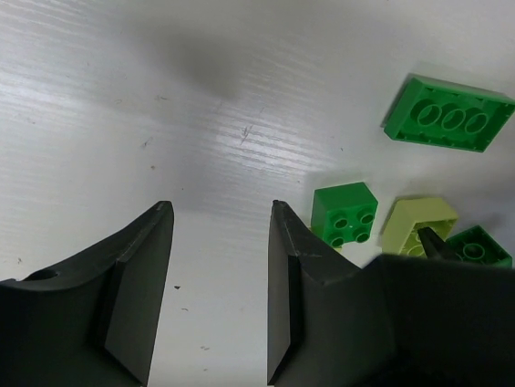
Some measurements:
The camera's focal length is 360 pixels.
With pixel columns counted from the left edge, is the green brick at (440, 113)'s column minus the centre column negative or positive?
Positive.
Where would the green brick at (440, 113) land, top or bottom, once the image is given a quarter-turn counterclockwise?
Top.
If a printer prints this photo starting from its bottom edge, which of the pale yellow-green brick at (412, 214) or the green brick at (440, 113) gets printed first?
The pale yellow-green brick.
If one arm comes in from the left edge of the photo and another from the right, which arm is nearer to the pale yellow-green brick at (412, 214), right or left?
Right.
